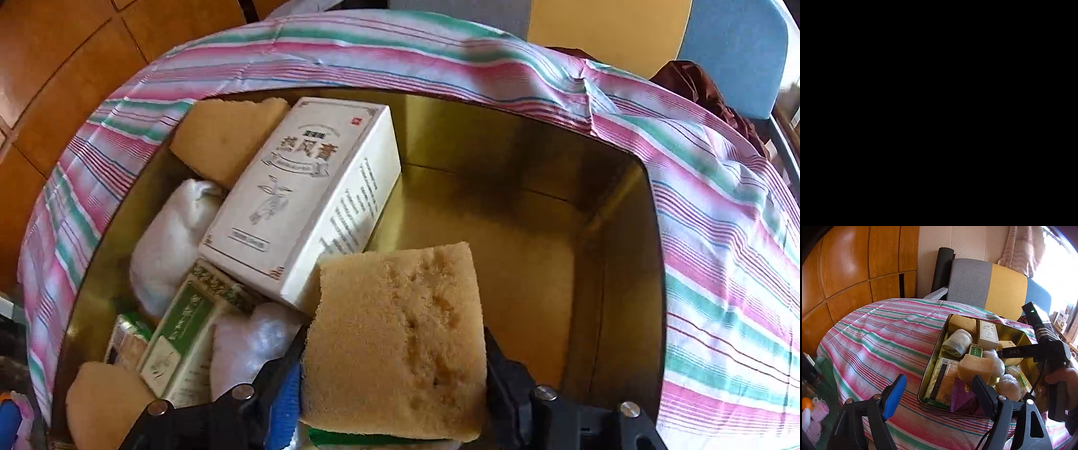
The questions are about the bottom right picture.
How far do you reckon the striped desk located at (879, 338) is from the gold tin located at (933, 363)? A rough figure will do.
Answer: 21 centimetres
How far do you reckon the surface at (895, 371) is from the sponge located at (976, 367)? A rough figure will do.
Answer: 17 centimetres
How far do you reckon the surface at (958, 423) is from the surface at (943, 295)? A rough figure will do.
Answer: 103 centimetres
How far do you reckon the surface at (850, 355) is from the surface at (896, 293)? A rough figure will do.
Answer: 93 centimetres
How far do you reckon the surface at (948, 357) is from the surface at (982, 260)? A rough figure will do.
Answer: 121 centimetres
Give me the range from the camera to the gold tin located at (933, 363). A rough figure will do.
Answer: 20 centimetres
